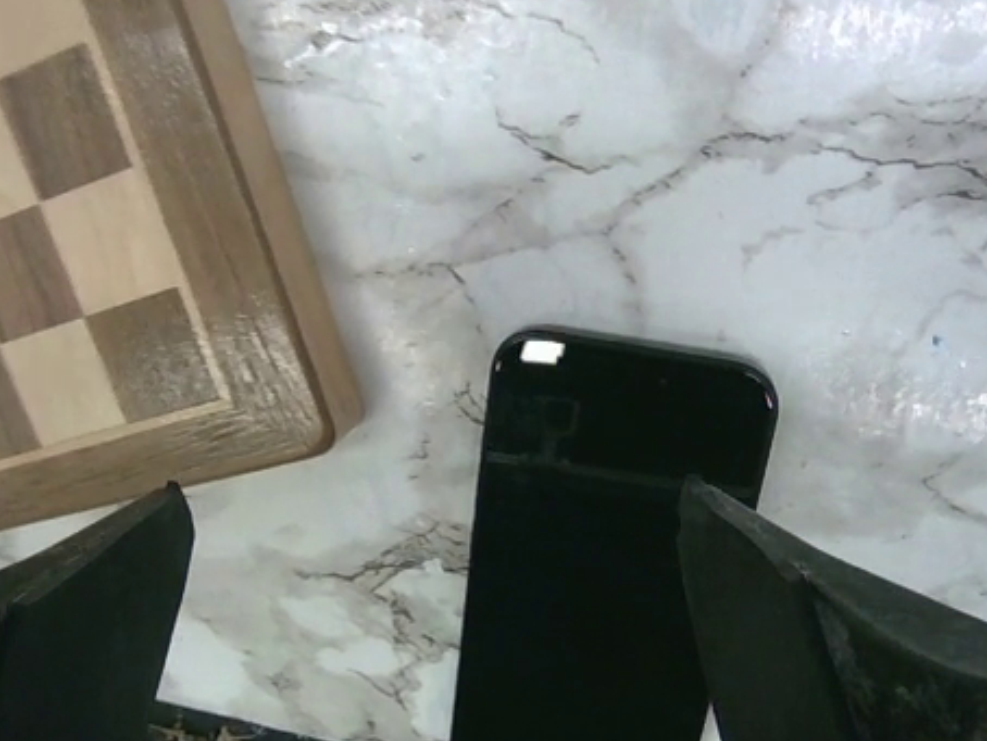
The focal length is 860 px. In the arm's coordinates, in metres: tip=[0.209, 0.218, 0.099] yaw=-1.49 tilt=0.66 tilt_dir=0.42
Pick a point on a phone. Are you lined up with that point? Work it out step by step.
Phone: at (579, 713)
Going straight down, the gripper lands at: (517, 401)
Error right in the picture ≈ 0.017 m
Error up in the picture ≈ -0.094 m
Picture right, in the arm's axes = (cos(yaw), sin(yaw)) = (cos(-1.49), sin(-1.49)) = (0.081, -0.997)
Picture up, in the arm's axes = (-sin(yaw), cos(yaw)) = (0.997, 0.081)
Move = error right × picture right + error up × picture up = 0.017 × (0.081, -0.997) + (-0.094) × (0.997, 0.081) = (-0.092, -0.025) m
Goal = tip + move = (0.209, 0.218) + (-0.092, -0.025) = (0.117, 0.193) m
Distance to move = √((-0.092)² + (-0.025)²) = 0.095 m
Lined up (within 0.02 m)? 0.095 ≥ 0.02, so no
